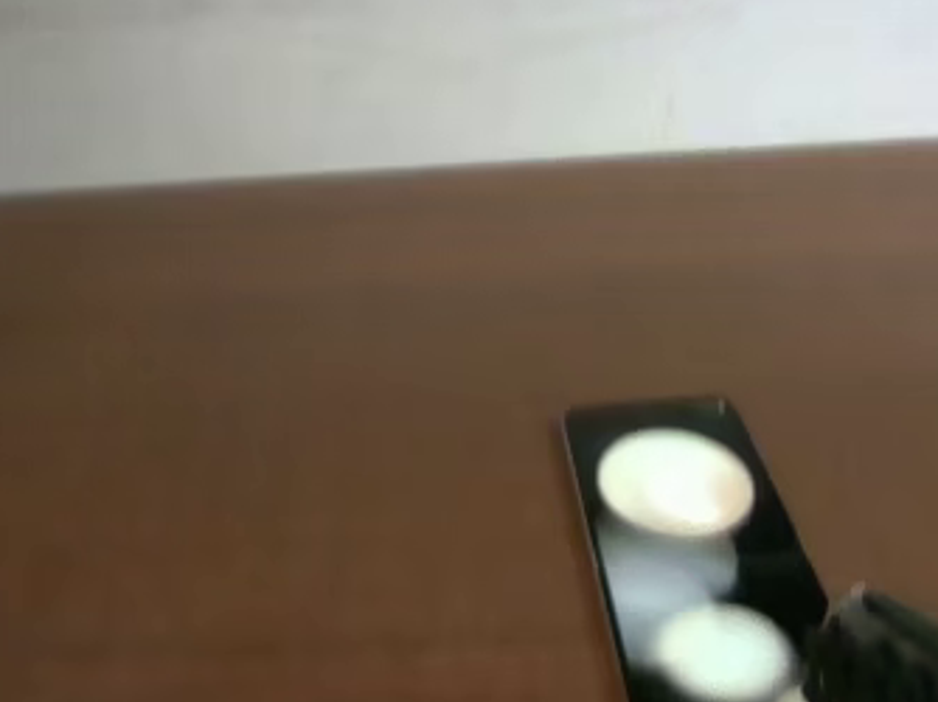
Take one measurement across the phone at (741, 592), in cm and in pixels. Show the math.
Real size ≈ 7.1 cm
Edges: (610, 624), (815, 575)
Apparent size = √((815 - 610)² + (624 - 575)²) = 211 px
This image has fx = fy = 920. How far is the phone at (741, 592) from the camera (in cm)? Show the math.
Distance = focal length · real size / apparent size = 920 · 7.1 / 211 = 31.0 cm
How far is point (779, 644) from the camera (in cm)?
27.5
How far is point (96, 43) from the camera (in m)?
0.581
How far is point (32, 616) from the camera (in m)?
0.311
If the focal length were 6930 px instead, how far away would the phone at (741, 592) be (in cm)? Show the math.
Distance = focal length · real size / apparent size = 6930 · 7.1 / 211 = 233.2 cm
